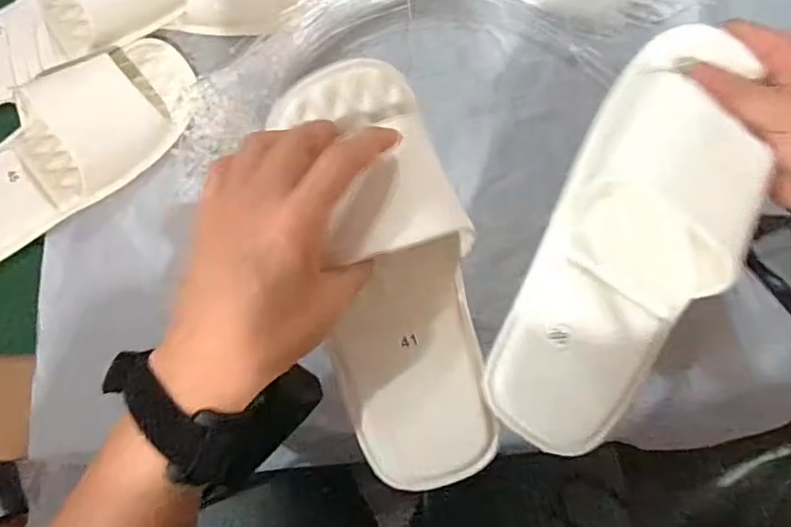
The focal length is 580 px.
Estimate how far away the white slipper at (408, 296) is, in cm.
32.9
